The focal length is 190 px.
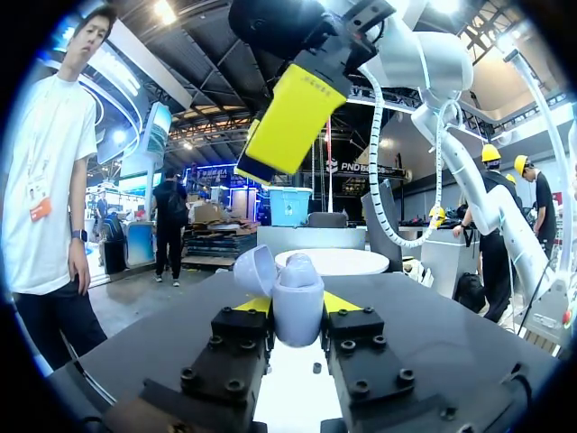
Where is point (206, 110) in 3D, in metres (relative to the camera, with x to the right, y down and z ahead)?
(-3.094, -3.744, 5.115)

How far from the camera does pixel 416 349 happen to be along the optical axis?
19.0cm

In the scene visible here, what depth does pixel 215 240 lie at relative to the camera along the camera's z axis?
9.463ft

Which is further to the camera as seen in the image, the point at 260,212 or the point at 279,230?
the point at 260,212

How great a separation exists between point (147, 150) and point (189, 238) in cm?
171.1

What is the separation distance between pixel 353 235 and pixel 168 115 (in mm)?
3811

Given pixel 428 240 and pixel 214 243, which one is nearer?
pixel 428 240

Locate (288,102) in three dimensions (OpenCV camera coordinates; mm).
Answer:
(-4, -45, 63)

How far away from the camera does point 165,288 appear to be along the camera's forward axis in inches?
73.45

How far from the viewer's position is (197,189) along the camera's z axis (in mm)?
5449

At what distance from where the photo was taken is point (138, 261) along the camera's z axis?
7.098 ft

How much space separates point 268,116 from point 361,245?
1485 mm

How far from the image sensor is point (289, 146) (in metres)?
0.07

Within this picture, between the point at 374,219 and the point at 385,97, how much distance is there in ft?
10.24

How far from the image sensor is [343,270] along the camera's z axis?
2.476ft

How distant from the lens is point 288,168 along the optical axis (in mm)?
74

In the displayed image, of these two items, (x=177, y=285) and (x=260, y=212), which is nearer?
(x=177, y=285)

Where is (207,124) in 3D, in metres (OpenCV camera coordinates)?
(-3.020, -3.270, 5.308)

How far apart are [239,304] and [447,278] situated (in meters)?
2.10

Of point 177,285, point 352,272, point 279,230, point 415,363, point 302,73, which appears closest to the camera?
point 302,73

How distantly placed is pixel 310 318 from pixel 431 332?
1.009 feet

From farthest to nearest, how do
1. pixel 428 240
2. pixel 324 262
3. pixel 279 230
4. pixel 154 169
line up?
pixel 154 169 > pixel 428 240 > pixel 279 230 > pixel 324 262

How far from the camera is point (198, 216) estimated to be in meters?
2.94
